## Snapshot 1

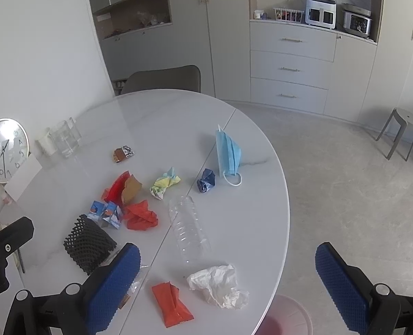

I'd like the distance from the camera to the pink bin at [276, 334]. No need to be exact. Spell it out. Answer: fifty-two centimetres
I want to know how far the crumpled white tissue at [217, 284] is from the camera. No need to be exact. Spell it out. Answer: thirty-three centimetres
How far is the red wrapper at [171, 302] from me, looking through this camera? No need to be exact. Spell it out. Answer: thirty centimetres
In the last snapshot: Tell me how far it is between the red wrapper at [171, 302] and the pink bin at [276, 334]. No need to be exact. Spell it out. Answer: forty-nine centimetres
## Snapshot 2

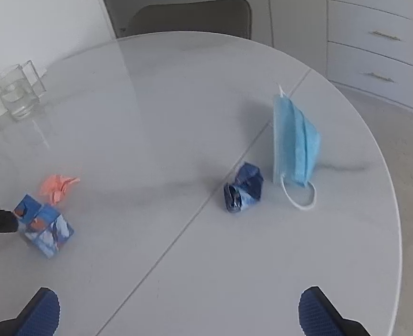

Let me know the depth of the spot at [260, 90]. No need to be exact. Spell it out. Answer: fifty-one centimetres
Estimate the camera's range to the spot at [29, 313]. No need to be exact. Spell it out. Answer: eight centimetres
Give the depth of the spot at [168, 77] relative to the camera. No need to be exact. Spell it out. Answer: sixty centimetres
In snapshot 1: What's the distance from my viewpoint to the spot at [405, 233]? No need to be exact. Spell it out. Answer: ninety-four centimetres
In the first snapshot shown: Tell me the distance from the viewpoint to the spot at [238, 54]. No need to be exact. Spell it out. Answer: one hundred eighty-six centimetres
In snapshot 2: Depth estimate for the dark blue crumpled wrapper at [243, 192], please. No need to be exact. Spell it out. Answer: thirty-two centimetres
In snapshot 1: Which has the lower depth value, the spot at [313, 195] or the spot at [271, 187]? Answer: the spot at [271, 187]
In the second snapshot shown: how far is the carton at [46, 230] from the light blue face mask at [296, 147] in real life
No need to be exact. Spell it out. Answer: thirty-one centimetres
